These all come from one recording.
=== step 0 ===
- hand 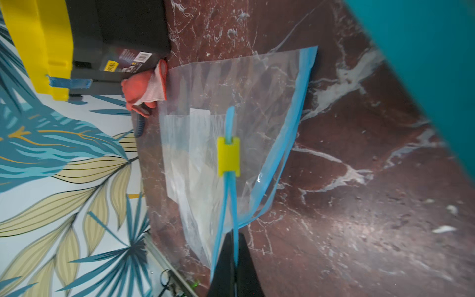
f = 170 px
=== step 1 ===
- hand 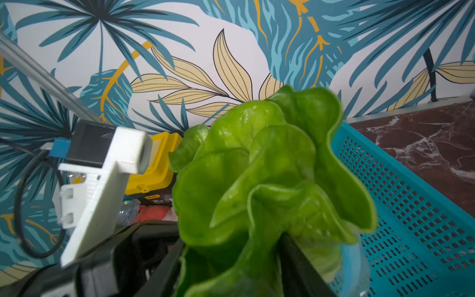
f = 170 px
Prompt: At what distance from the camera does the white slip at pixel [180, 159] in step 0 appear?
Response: Approximately 34.3 cm.

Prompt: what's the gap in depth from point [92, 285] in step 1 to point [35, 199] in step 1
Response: Approximately 40.1 cm.

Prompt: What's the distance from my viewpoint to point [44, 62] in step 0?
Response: Roughly 24.7 cm from the viewpoint.

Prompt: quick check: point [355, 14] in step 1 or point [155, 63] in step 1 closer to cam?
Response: Pretty sure it's point [355, 14] in step 1.

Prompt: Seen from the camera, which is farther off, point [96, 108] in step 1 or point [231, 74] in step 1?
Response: The more distant is point [96, 108] in step 1.

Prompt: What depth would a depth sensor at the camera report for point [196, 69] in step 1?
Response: Its depth is about 48.7 cm.

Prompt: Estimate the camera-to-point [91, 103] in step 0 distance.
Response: Somewhere near 51.0 cm.

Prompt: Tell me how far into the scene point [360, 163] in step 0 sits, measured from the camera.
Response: It's roughly 13.5 cm from the lens.

